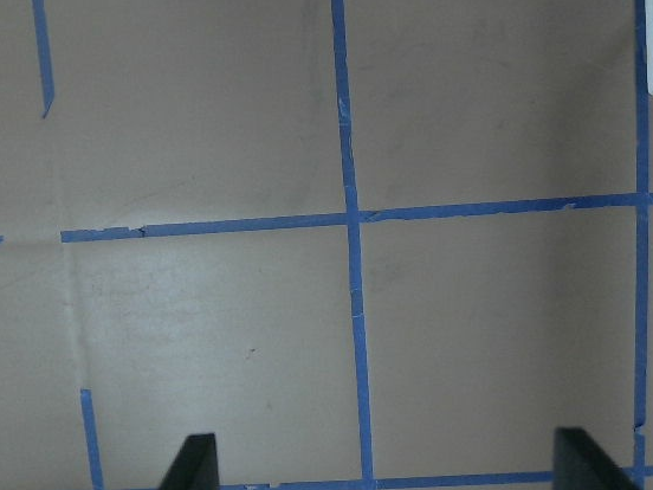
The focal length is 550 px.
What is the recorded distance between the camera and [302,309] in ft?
1.558

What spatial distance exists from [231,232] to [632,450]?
0.397 m

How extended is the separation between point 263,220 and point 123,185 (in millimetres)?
122

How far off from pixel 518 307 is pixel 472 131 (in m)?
0.152

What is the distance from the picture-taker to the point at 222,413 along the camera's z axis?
1.615 feet

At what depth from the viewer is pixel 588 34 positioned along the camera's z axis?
43.0cm

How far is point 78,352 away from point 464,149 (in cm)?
37.7

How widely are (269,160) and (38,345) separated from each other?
26.4cm

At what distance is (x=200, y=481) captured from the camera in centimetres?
13.0

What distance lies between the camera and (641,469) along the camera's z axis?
0.476 m

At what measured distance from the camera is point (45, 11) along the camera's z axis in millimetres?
453

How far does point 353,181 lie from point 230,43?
15.0 centimetres

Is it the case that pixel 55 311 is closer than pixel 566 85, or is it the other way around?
pixel 566 85

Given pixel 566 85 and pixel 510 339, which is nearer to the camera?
pixel 566 85

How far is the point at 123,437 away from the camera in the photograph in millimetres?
501

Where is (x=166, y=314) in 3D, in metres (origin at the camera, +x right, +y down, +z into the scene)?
(-0.139, 0.060, 0.482)

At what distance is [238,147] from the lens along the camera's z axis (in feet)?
1.505

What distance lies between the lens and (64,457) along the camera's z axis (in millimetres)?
507

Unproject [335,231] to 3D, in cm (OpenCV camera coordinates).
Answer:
(0.8, -1.1, 46.4)

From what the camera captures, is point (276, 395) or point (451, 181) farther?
point (276, 395)

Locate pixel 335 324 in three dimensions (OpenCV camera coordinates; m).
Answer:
(0.008, 0.069, 0.475)
